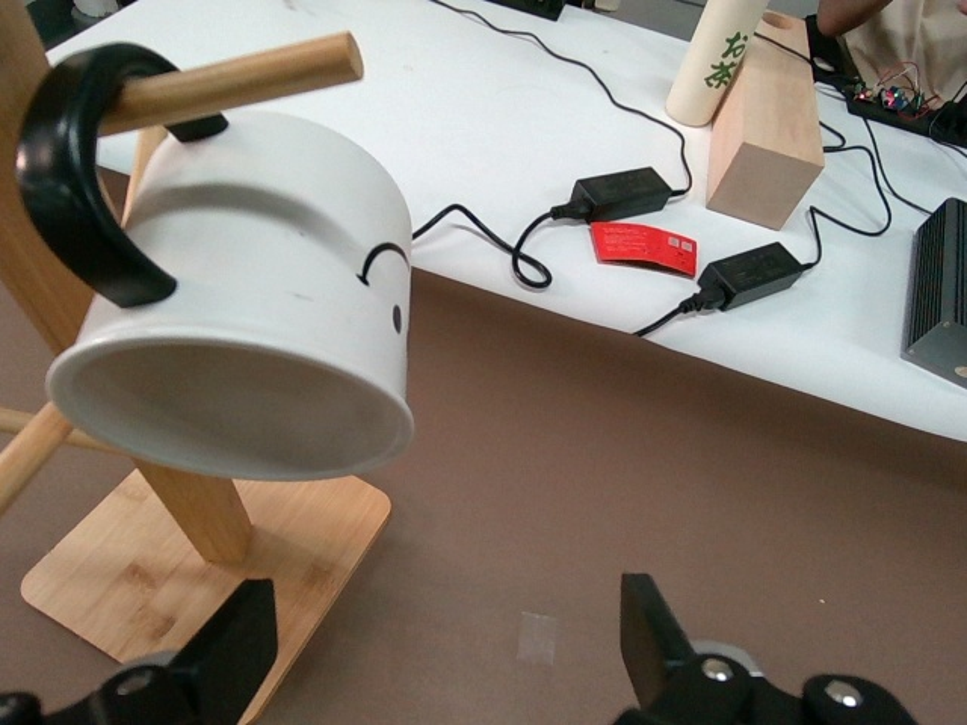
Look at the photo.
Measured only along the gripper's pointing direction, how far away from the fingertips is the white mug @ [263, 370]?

2.6 cm or so.

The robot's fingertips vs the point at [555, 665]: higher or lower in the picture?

In the picture, the robot's fingertips appear higher than the point at [555, 665].

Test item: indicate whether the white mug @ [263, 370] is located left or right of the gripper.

Hmm, left.

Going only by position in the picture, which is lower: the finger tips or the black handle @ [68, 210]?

The finger tips are lower in the picture.

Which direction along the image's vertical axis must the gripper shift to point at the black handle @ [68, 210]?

Direction: up.

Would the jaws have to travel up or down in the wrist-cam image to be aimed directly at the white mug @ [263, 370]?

Go up to aim at the white mug @ [263, 370].

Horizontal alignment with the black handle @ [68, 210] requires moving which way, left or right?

left

